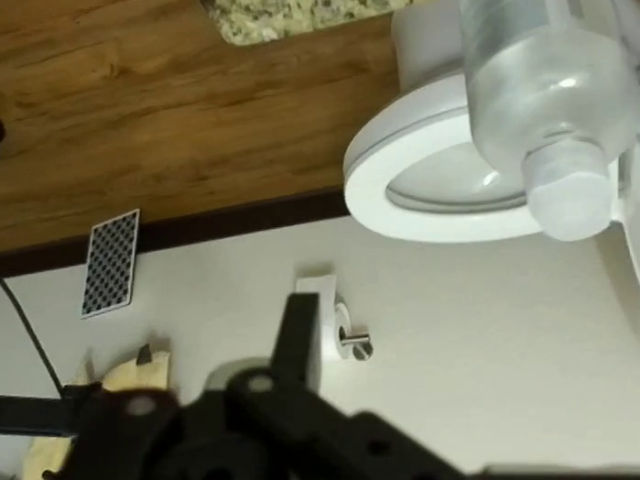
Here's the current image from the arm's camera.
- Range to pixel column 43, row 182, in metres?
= 1.80
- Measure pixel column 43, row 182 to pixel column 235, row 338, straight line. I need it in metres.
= 0.65
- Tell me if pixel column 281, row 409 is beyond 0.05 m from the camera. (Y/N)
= Y
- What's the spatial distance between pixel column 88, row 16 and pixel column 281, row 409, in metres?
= 1.39
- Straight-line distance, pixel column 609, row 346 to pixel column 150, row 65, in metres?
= 1.10
